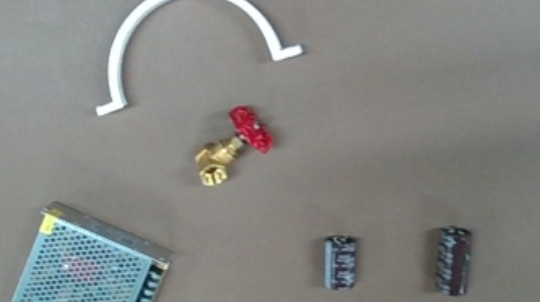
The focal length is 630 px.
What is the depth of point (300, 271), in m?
0.635
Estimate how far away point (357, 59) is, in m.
0.603
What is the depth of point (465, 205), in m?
0.622
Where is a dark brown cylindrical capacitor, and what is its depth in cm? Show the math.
Location: (454, 241)
Edges: (450, 295), (457, 228)
Span in the image = √((457 − 450)² + (295 − 228)²) = 67 px
Physical span ≈ 6.5 cm
Depth = focal length × physical span ÷ span in the image = 630 × 6.5 ÷ 67 = 61.1 cm
